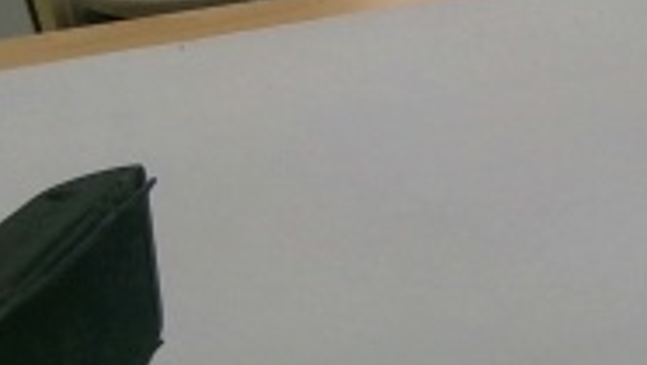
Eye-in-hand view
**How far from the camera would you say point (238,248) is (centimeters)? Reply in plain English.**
Maybe 26.4 cm.

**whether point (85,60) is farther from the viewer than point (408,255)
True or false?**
True.

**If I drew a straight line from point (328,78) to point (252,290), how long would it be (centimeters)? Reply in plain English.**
Best guess: 14.8 cm.

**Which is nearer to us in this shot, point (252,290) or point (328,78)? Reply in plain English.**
Point (252,290) is the nearer one.

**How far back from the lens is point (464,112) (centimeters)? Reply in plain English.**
32.7 cm.

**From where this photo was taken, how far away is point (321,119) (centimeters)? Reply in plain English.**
33.2 cm.

